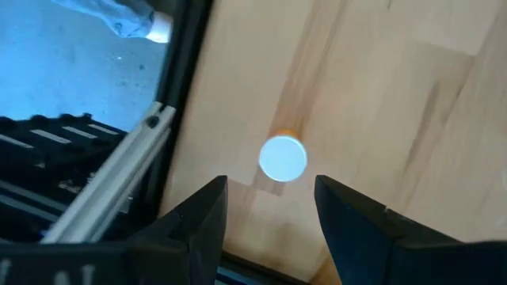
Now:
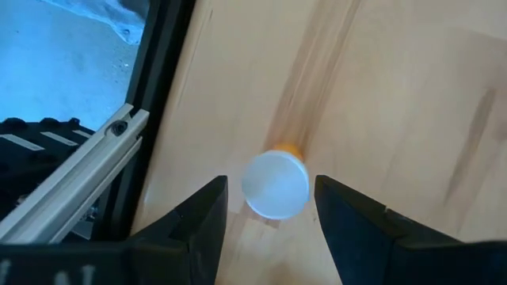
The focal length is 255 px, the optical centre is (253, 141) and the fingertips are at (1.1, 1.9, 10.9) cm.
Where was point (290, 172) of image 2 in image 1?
[292, 150]
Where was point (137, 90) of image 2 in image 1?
[165, 89]
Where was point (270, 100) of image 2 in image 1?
[273, 96]
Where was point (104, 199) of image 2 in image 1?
[139, 183]
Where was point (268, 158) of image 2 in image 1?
[278, 141]
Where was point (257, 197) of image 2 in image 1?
[269, 167]
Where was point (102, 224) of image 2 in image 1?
[137, 203]
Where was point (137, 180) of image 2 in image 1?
[165, 166]
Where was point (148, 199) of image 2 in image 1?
[175, 181]
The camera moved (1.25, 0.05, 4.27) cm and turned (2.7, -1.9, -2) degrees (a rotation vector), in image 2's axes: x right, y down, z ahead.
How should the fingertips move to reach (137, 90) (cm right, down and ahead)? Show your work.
Same point in image 1: (165, 89)
Lens distortion: small
With the camera's turn undone = (165, 89) rotated by (-2.7, 1.9, 2) degrees = (177, 99)
Disparity in x = 177 - 137 = 40 px
Pixels from centre = 177 - 253 = -76 px
Depth = (focal length * move right - pixels from centre * move ahead) / disparity = (255 * 1.25 - (-76) * 4.27) / 40 = (318.75 - (-324.52)) / 40 = 643.27 / 40 = 16.1 cm
Right of the camera = (x - centre x) * depth / focal length = (137 - 253) * 16.1 / 255 = -7.3 cm
Down from the camera = (y - centre y) * depth / focal length = (90 - 141) * 16.1 / 255 = -3.2 cm
From the fingertips = (right, down, depth) - fingertips = (-7.3, -3.2, 16.1) - (1.1, 1.9, 10.9) = (-8.4, -5.1, 5.2) cm
Between the fingers? no
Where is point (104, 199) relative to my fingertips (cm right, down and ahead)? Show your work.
Same point in image 1: (139, 183)
Lens distortion: small
With the camera's turn undone = (139, 183) rotated by (-2.7, 1.9, 2) degrees = (146, 191)
Disparity in x = 146 - 104 = 42 px
Pixels from centre = 146 - 253 = -107 px
Depth = (focal length * move right - pixels from centre * move ahead) / disparity = (255 * 1.25 - (-107) * 4.27) / 42 = (318.75 - (-456.89)) / 42 = 775.64 / 42 = 18.5 cm
Right of the camera = (x - centre x) * depth / focal length = (104 - 253) * 18.5 / 255 = -10.8 cm
Down from the camera = (y - centre y) * depth / focal length = (199 - 141) * 18.5 / 255 = 4.2 cm
From the fingertips = (right, down, depth) - fingertips = (-10.8, 4.2, 18.5) - (1.1, 1.9, 10.9) = (-11.9, 2.3, 7.6) cm
Between the fingers? no
